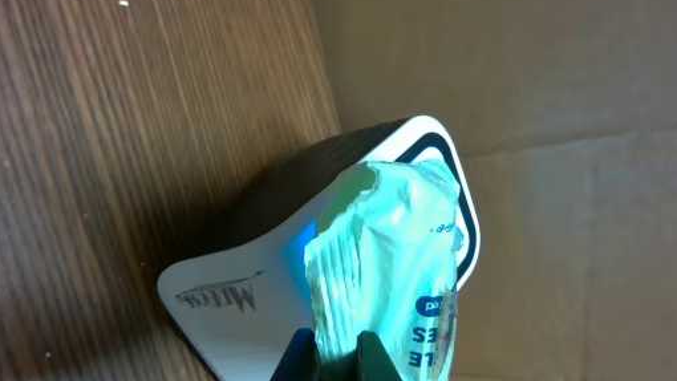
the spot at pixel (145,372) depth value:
15.8 cm
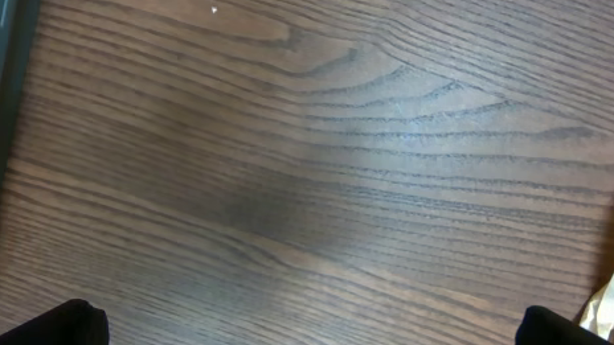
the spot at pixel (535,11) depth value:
24.6 cm
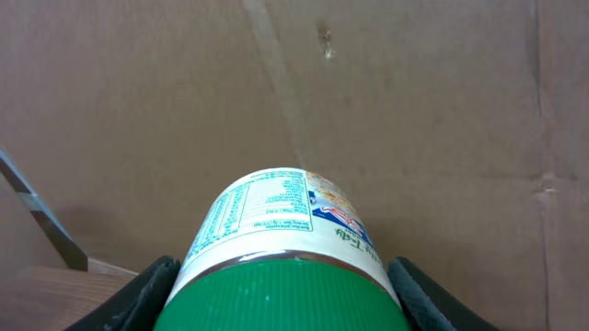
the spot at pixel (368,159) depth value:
19.8 cm
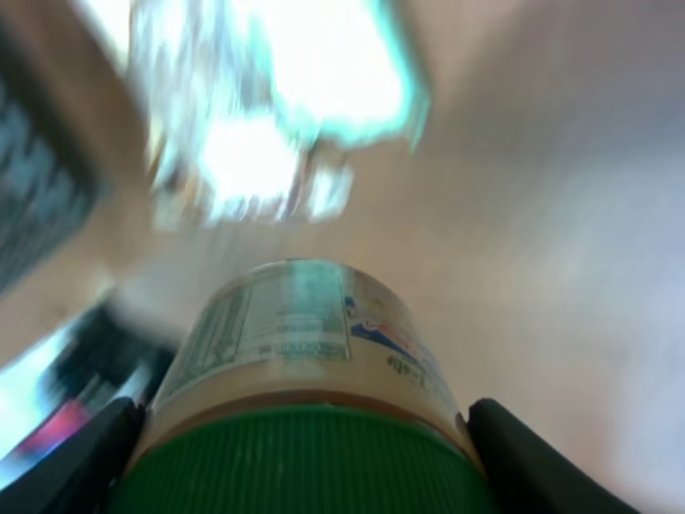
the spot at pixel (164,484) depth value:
6.2 cm
